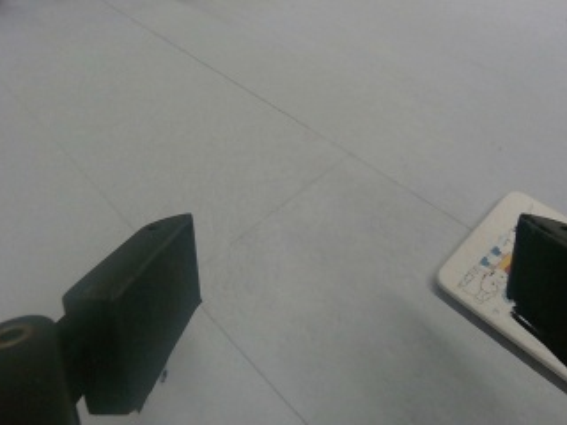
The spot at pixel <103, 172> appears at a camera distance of 18 cm.
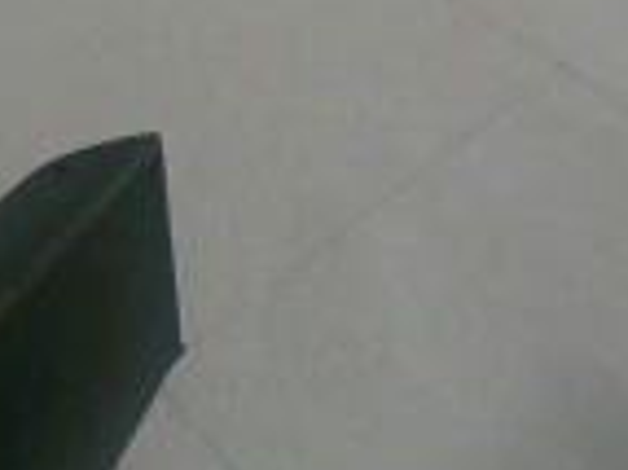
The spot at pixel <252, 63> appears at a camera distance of 19 cm.
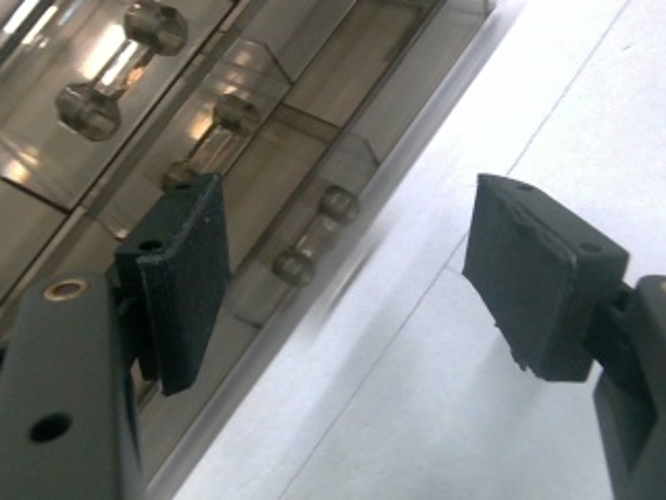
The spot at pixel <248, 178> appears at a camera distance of 15 cm.
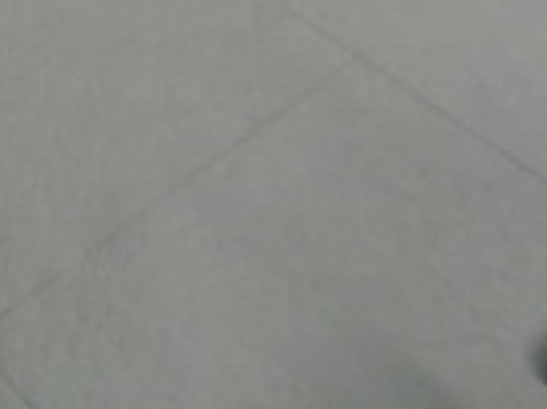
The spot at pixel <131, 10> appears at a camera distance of 19 cm.
